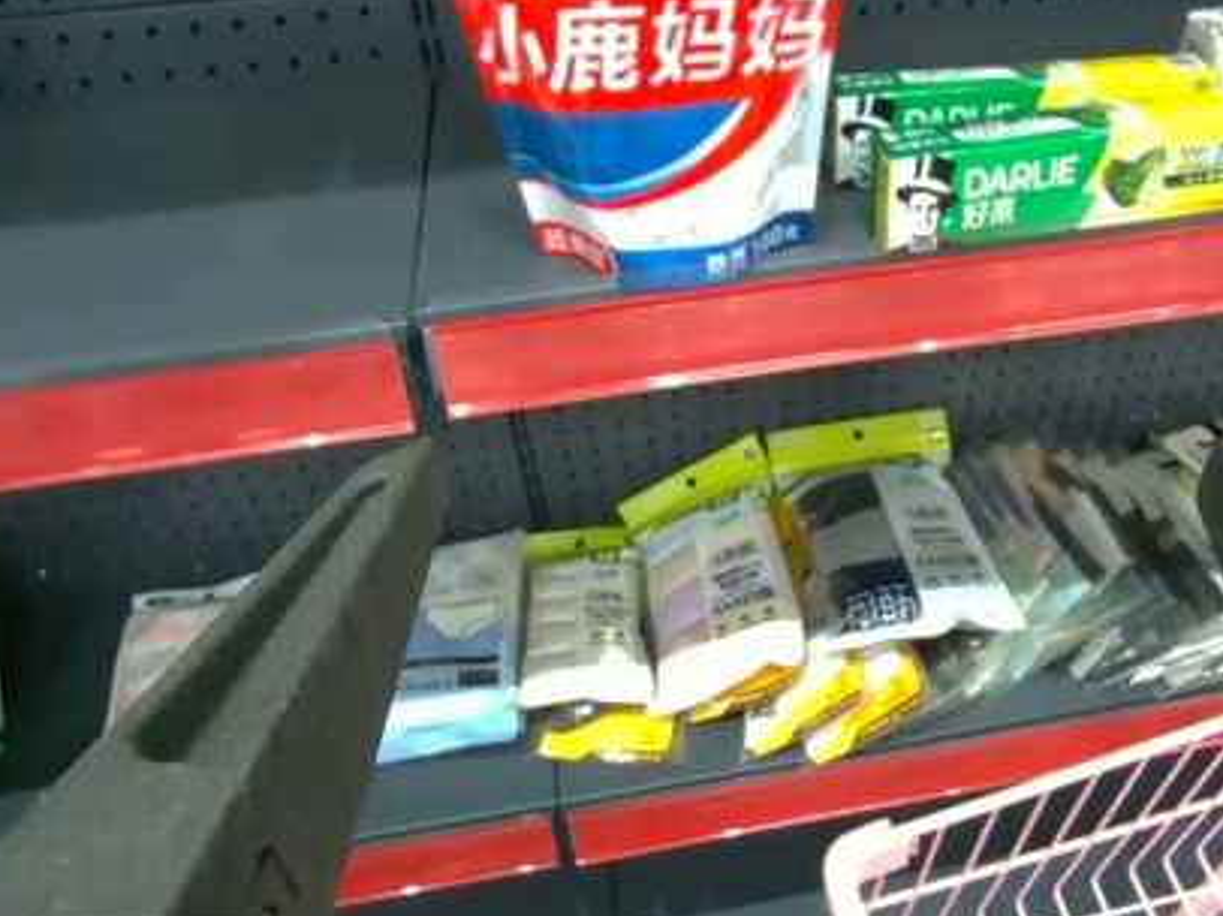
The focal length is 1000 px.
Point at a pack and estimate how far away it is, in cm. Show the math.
Pixel: (655, 67)
Opposite edges: (498, 128), (823, 128)
Size in pixels = 823 - 498 = 325 px
True size ≈ 13.1 cm
Depth = focal length * true size / size in pixels = 1000 * 13.1 / 325 = 40.3 cm
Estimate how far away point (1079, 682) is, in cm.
80.1
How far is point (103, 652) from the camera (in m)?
0.83
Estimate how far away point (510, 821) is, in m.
0.72
